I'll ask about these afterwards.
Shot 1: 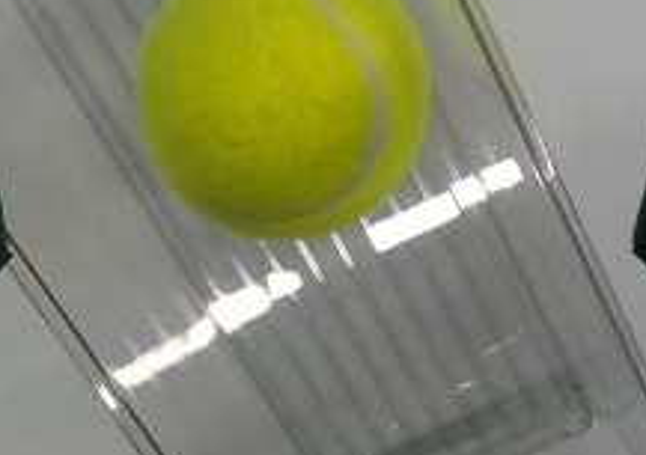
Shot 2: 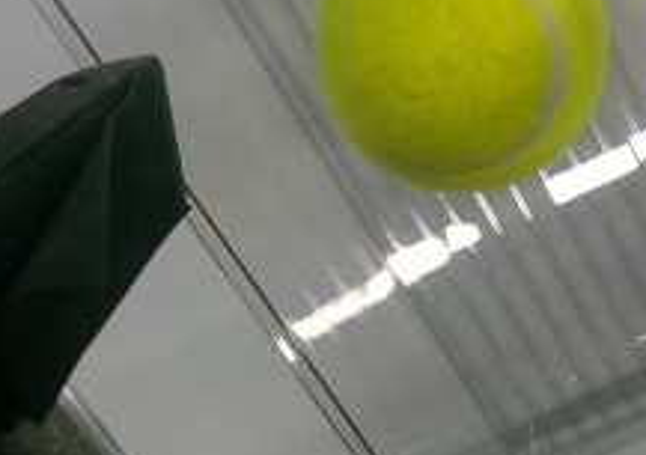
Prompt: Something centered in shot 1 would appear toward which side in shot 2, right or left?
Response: right

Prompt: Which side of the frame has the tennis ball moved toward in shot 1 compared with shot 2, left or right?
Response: left

